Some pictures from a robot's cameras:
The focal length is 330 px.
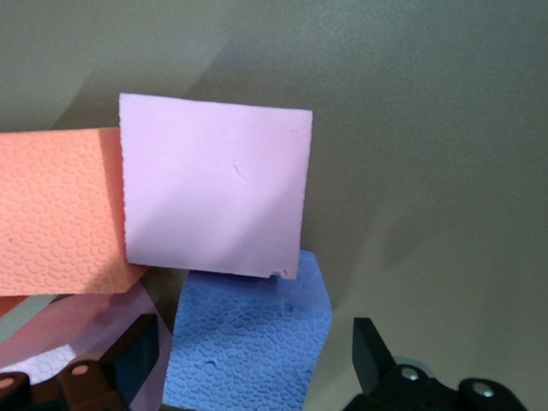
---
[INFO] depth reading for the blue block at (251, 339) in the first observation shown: 0.130m
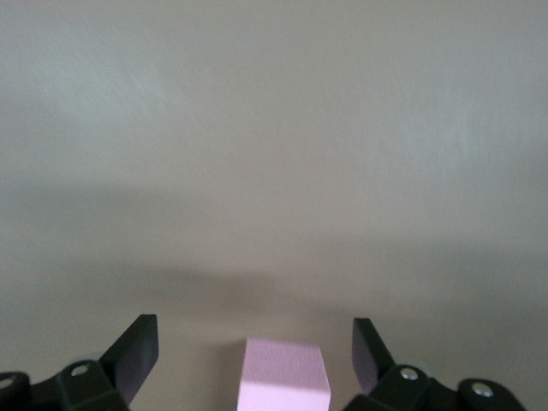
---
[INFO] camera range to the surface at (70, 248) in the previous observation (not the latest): 0.118m
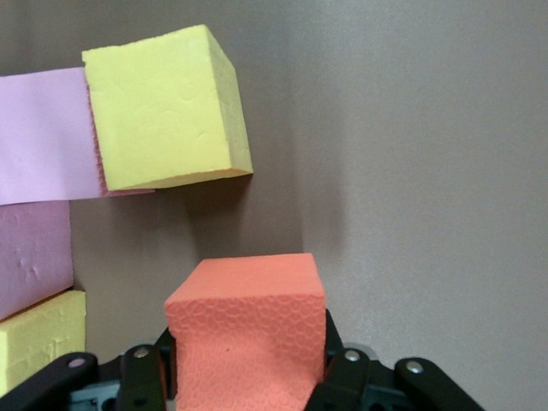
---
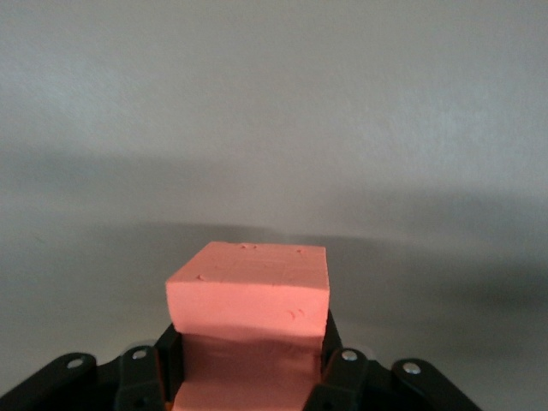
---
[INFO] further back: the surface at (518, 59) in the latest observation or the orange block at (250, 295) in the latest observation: the surface at (518, 59) in the latest observation
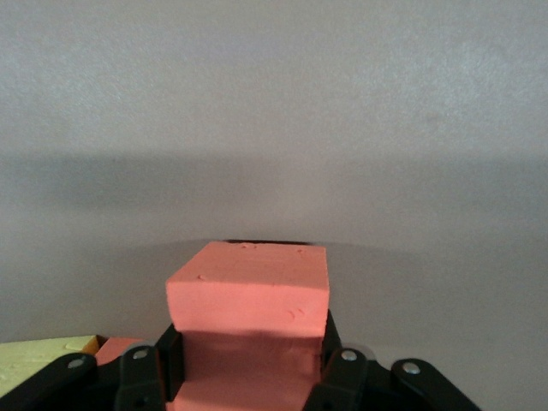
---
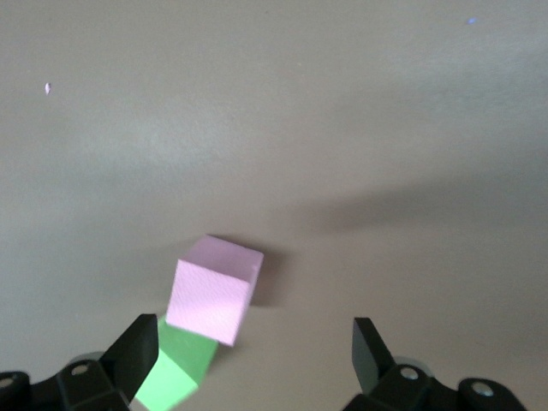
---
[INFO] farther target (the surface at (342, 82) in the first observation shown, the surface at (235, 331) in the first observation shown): the surface at (342, 82) in the first observation shown
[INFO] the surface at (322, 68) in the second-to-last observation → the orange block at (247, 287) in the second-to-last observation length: 0.116m
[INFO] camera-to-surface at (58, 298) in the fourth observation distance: 0.266m
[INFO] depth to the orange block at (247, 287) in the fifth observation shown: 0.122m
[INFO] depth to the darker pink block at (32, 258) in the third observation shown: 0.187m
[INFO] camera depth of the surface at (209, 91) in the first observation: 0.162m
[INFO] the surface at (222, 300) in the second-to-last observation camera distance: 0.124m
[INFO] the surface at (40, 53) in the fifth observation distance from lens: 0.172m
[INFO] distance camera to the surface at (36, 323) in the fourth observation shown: 0.270m
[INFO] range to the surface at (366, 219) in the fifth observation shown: 0.186m
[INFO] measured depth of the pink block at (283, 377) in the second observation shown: 0.222m
